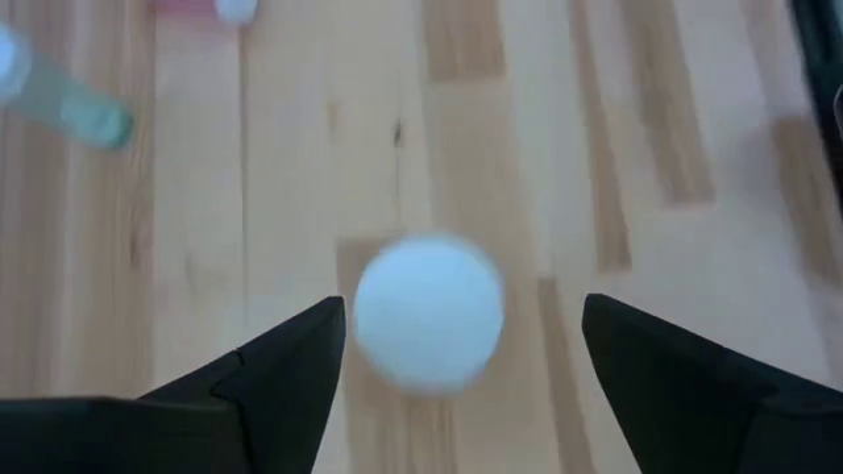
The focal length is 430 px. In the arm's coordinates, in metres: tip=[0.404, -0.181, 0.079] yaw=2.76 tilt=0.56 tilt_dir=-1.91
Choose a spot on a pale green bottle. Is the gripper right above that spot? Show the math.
Pale green bottle: pixel (42, 94)
Spot straight below the gripper: (462, 317)
Error right in the image ≈ -0.161 m
Error up in the image ≈ 0.087 m
Image right, in the arm's axes = (cos(yaw), sin(yaw)) = (cos(2.76), sin(2.76)) = (-0.928, 0.372)
Image up, in the arm's axes = (-sin(yaw), cos(yaw)) = (-0.372, -0.928)
Move = error right × image right + error up × image up = -0.161 × (-0.928, 0.372) + 0.087 × (-0.372, -0.928) = (0.117, -0.141) m
Goal = tip + move = (0.404, -0.181) + (0.117, -0.141) = (0.521, -0.322) m
Length of the move = √(0.117² + (-0.141)²) = 0.183 m
Lined up (within 0.02 m)? 0.183 ≥ 0.02, so no
